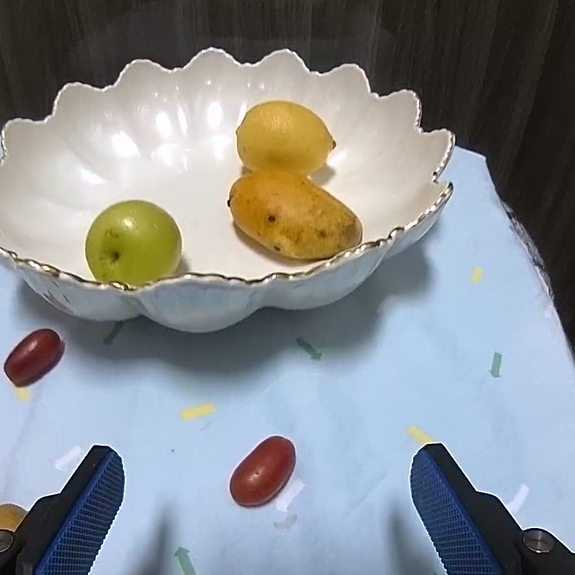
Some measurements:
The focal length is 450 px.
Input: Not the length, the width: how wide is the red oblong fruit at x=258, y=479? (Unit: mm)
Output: 18 mm or so.
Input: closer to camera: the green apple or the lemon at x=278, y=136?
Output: It looks like the green apple is nearer.
